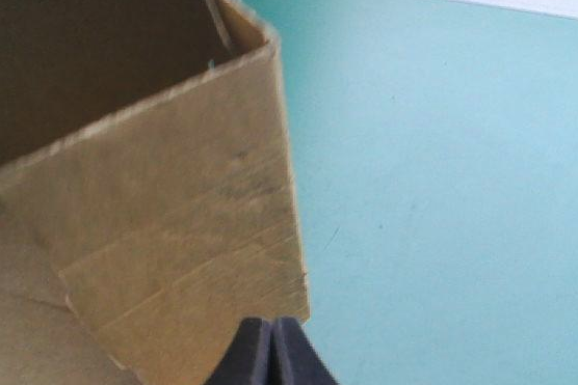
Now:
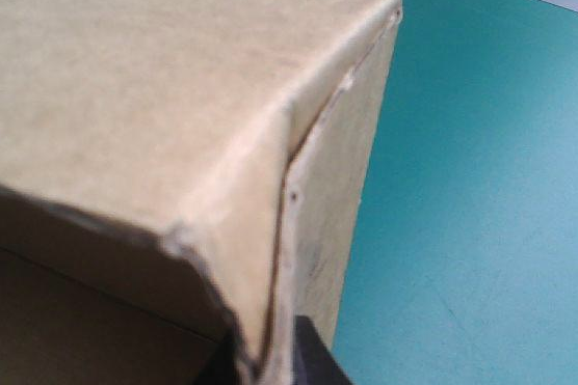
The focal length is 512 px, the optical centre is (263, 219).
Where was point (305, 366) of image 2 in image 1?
on the gripper
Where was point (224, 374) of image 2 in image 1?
on the gripper
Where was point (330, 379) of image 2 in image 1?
on the gripper
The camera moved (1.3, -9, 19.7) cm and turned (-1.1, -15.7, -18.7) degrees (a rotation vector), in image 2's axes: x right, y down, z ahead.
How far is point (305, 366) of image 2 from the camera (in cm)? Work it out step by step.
Same point in image 1: it moves with the camera, so can't triangulate
Estimated depth ~ 9.4 cm
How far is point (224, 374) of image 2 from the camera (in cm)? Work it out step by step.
Same point in image 1: it moves with the camera, so can't triangulate
Estimated depth ~ 9.1 cm
